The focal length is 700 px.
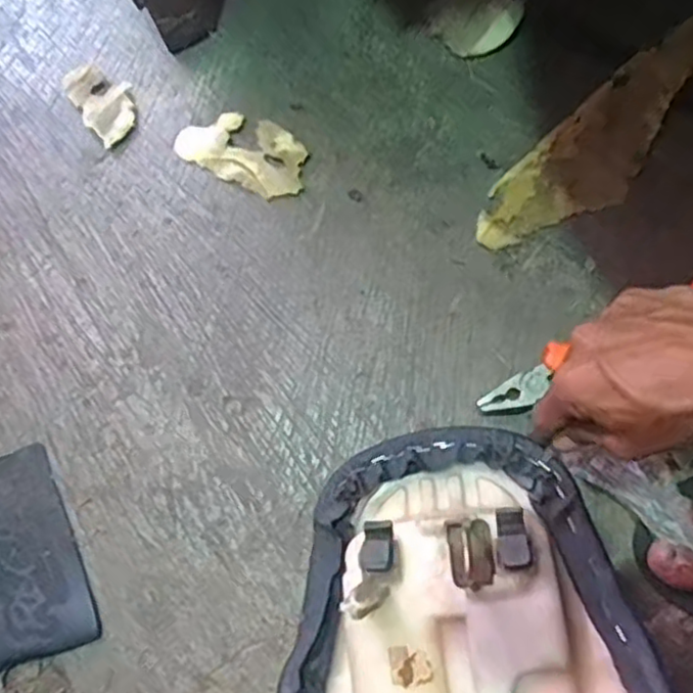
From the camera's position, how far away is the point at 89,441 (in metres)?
0.544

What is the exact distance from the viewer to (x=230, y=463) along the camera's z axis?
21.17 inches

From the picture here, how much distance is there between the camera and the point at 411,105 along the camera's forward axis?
60.1 cm

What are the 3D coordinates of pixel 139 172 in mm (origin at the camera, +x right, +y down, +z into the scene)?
(-176, -149, 599)

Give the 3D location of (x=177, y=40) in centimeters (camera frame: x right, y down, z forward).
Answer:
(-14.9, -26.9, 61.7)

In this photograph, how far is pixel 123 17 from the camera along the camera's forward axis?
0.635m

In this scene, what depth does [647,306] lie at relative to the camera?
0.392 meters

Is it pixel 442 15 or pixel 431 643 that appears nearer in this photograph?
pixel 431 643

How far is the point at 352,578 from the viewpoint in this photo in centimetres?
45.1

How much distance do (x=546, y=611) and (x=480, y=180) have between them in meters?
0.339

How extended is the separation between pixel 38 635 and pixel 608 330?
444 millimetres

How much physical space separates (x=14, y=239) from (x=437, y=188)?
13.96 inches

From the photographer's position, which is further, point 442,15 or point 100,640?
point 442,15

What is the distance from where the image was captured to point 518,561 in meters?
0.404

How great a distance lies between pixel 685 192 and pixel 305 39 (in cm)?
34.6

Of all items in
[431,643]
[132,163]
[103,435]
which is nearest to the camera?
[431,643]

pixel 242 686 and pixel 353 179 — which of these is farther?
pixel 353 179

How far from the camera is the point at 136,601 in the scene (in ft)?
1.690

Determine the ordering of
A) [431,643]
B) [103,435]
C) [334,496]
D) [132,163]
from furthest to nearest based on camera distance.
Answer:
1. [132,163]
2. [103,435]
3. [334,496]
4. [431,643]

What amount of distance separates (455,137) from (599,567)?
356 mm

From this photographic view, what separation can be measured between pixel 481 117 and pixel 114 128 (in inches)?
12.32

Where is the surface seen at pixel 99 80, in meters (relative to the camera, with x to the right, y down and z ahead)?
(-0.216, -0.233, 0.614)

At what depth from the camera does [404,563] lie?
0.439 m
